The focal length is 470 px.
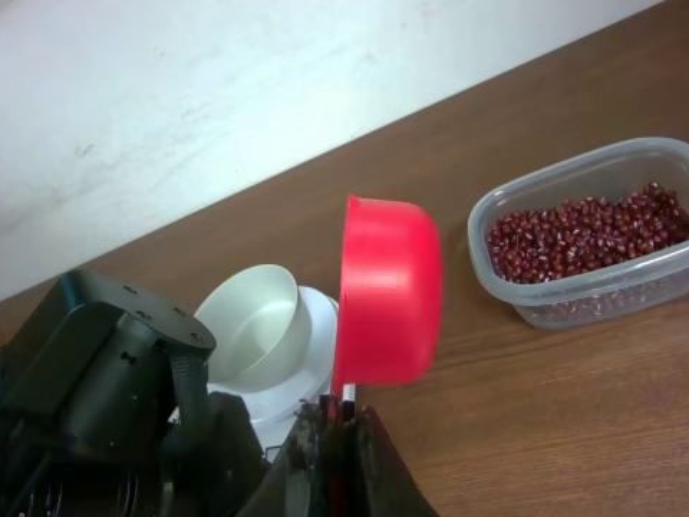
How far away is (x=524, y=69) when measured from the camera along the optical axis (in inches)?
23.85

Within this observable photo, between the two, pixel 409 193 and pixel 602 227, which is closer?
pixel 602 227

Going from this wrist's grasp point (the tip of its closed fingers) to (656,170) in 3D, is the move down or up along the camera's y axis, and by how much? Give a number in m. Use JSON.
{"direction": "up", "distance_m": 0.099}

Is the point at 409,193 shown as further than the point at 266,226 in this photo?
No

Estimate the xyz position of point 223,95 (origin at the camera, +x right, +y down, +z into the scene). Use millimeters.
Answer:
(-170, -229, 652)

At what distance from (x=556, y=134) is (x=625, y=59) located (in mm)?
134

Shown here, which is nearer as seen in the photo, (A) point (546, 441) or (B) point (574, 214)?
(A) point (546, 441)

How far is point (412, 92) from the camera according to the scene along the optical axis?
2.116 feet

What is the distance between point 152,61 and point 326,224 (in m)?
0.32

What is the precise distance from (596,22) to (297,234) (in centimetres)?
46.1

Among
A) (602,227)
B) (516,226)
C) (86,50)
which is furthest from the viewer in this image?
(86,50)

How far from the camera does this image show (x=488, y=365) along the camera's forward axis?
362mm

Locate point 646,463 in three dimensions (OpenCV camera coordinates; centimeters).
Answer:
(17.9, 12.1, 27.3)

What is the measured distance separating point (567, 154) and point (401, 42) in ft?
0.87

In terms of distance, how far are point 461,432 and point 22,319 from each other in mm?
847

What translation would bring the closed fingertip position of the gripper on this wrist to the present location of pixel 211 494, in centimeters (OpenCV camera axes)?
(-7.2, 9.3, 15.6)

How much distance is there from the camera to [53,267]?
0.90 meters

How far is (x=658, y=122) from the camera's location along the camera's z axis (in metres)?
0.44

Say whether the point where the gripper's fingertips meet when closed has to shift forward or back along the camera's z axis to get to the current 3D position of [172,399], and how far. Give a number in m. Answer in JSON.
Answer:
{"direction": "forward", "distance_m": 0.102}

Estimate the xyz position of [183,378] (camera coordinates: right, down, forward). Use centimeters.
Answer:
(-6.7, 5.0, 19.4)

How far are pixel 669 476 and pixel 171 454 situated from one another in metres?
0.28

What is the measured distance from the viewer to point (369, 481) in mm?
62

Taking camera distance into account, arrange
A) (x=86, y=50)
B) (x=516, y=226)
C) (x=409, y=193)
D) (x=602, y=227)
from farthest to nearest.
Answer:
1. (x=86, y=50)
2. (x=409, y=193)
3. (x=516, y=226)
4. (x=602, y=227)

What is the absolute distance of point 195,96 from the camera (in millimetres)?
655

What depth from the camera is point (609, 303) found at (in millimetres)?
318

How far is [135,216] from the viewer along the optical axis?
80.5cm

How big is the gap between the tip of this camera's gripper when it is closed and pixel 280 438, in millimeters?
313
